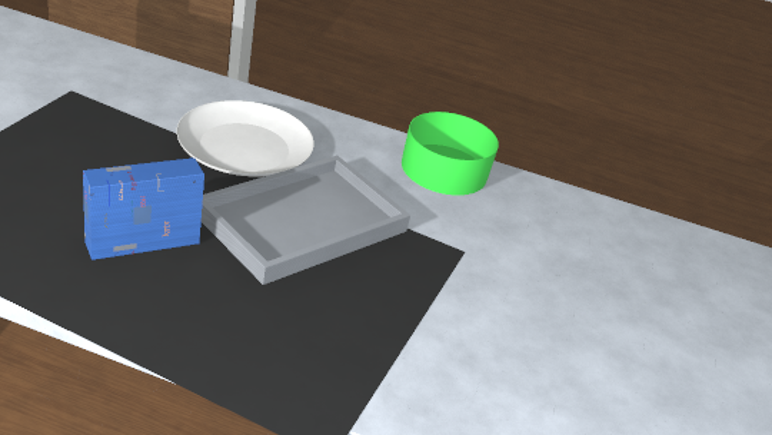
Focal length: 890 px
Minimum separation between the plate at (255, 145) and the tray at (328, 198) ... 0.6 centimeters
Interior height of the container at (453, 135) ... 5.8 centimeters
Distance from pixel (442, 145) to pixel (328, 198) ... 26.6 centimeters
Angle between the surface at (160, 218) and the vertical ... 0°
